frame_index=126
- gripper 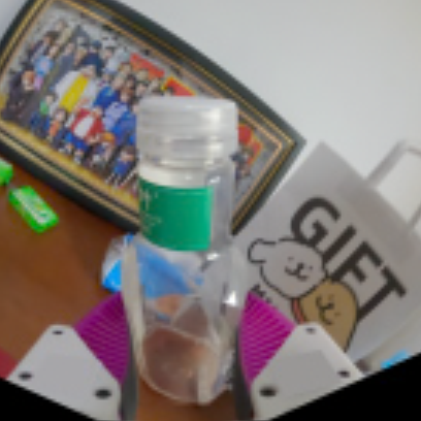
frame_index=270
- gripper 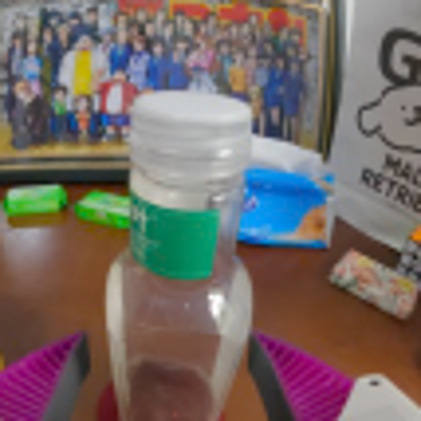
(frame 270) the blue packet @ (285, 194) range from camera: 39.6 cm
